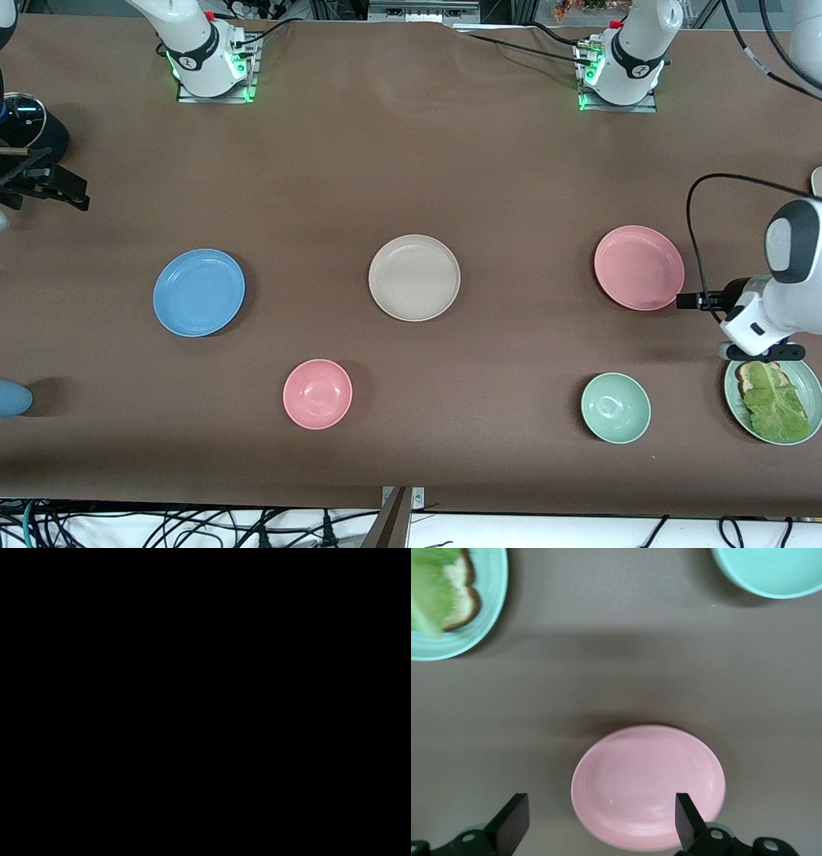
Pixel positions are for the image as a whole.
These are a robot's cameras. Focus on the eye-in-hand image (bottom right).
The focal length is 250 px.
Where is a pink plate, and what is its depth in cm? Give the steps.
Position in the image: (649, 786)
Edges: (571, 788), (725, 788)
Size in the image = 725 - 571 = 154 px
Actual size ≈ 19.9 cm
Distance from the camera = focal length · actual size / size in the image = 250 · 19.9 / 154 = 32.3 cm
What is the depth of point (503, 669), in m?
0.286
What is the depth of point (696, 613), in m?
0.264
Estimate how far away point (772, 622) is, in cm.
26.7
